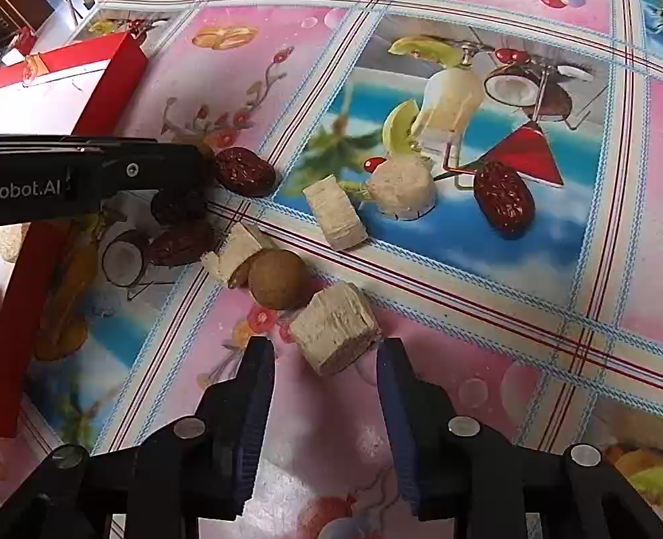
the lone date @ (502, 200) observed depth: 13.3cm
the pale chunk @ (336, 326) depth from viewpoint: 12.2cm
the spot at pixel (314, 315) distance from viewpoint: 12.5cm
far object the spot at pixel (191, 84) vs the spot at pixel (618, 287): The spot at pixel (191, 84)
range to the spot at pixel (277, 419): 14.0cm
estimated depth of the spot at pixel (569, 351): 12.2cm
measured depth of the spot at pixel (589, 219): 13.4cm
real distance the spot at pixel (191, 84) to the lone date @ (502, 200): 18.7cm
